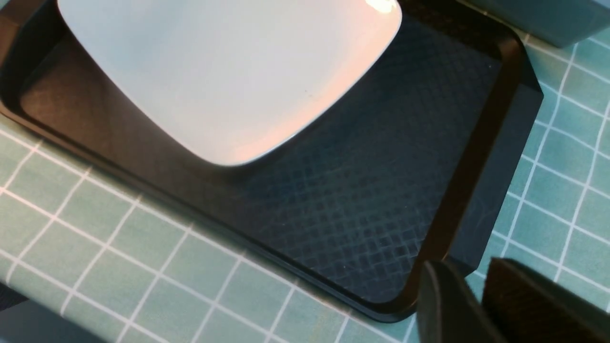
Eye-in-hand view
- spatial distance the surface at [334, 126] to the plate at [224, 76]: 107 millimetres
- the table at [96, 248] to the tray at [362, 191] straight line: 216 millimetres
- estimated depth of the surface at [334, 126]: 382 millimetres
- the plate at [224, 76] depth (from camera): 380 millimetres
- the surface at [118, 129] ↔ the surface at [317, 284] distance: 207 millimetres
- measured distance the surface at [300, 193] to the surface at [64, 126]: 202 millimetres
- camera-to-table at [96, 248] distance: 333 millimetres
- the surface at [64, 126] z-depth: 358 millimetres
